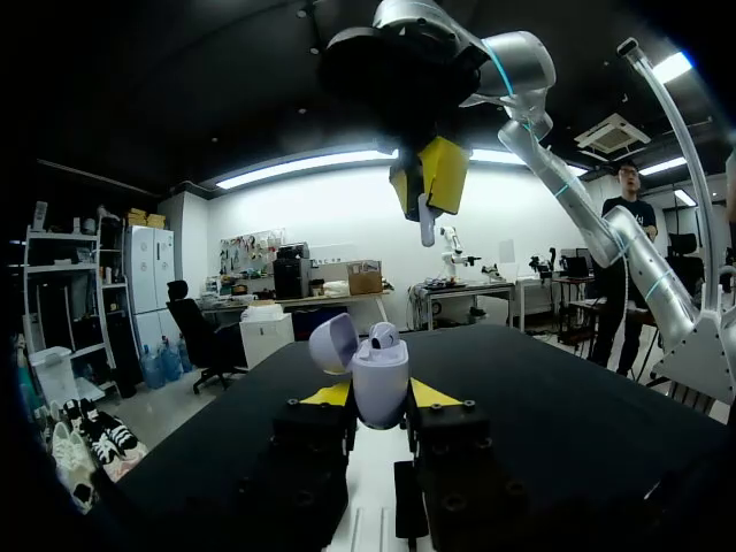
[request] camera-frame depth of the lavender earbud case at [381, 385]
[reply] In this image, the depth of the lavender earbud case at [381, 385] is roughly 0.3 ft.
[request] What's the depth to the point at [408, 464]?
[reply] The z-distance from the camera to the point at [408, 464] is 0.5 ft.
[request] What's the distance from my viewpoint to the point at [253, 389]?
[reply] The camera is separated from the point at [253, 389] by 1.3 ft.
